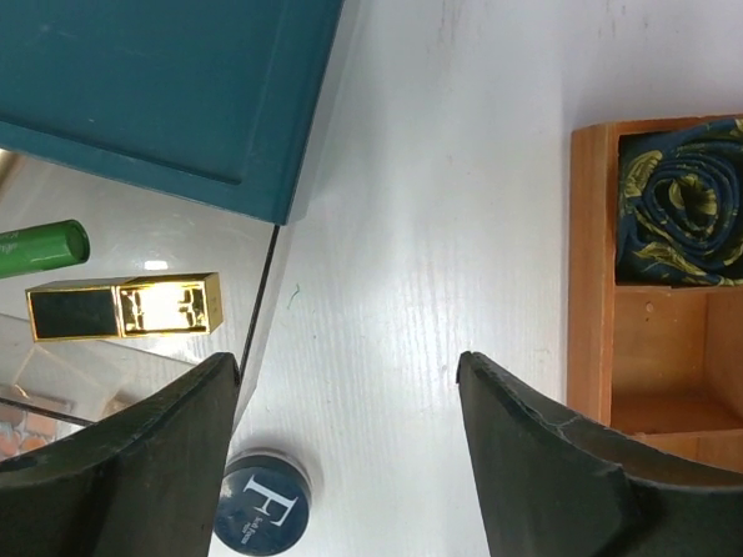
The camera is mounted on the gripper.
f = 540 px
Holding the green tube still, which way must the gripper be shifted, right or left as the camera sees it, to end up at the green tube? left
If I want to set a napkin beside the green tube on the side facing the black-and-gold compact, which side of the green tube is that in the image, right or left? right
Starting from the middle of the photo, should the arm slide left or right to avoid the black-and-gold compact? right
